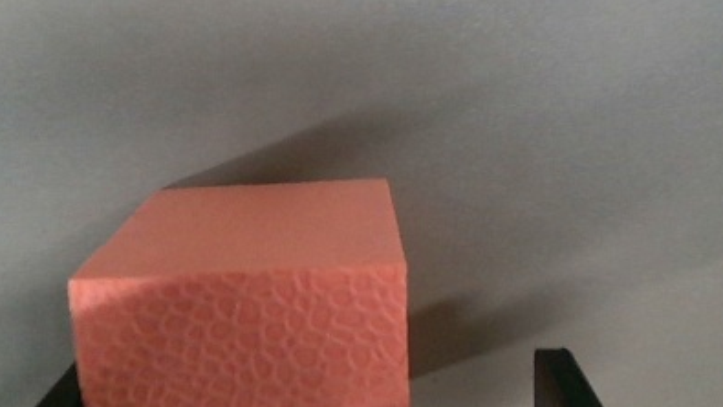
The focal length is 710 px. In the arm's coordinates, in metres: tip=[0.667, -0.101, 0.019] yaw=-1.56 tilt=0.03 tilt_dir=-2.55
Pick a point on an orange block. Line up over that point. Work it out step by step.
Orange block: at (251, 367)
Where the gripper would land: (327, 360)
Offset right in the picture ≈ -0.011 m
Offset up in the picture ≈ 0.018 m
Picture right, in the arm's axes = (cos(yaw), sin(yaw)) = (cos(-1.56), sin(-1.56)) = (0.011, -1.000)
Picture up, in the arm's axes = (-sin(yaw), cos(yaw)) = (1.000, 0.011)
Move = offset right · picture right + offset up · picture up = -0.011 · (0.011, -1.000) + 0.018 · (1.000, 0.011) = (0.018, 0.011) m
Target = tip + move = (0.667, -0.101) + (0.018, 0.011) = (0.685, -0.090) m
Length of the move = √(0.018² + 0.011²) = 0.021 m
Already lined up (within 0.02 m)? 0.021 ≥ 0.02, so no
